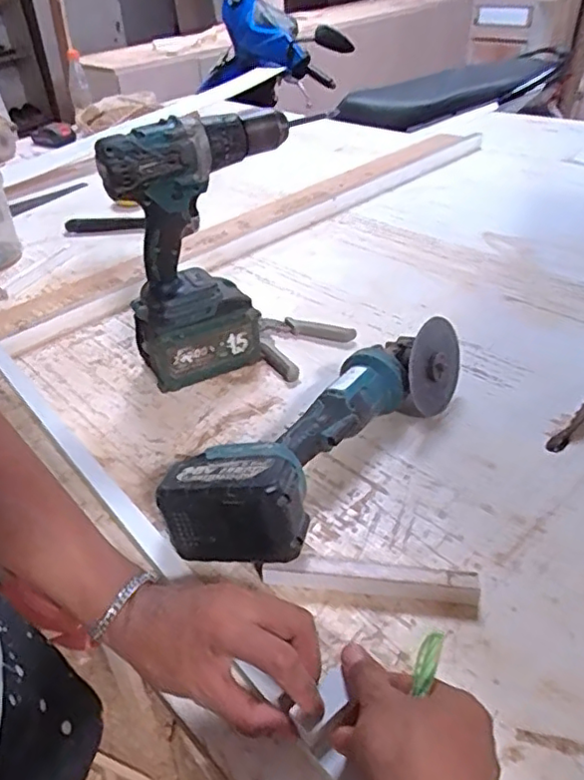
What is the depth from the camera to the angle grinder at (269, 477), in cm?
56.8
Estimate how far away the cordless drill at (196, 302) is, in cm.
66.3
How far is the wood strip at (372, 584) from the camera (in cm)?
46.9
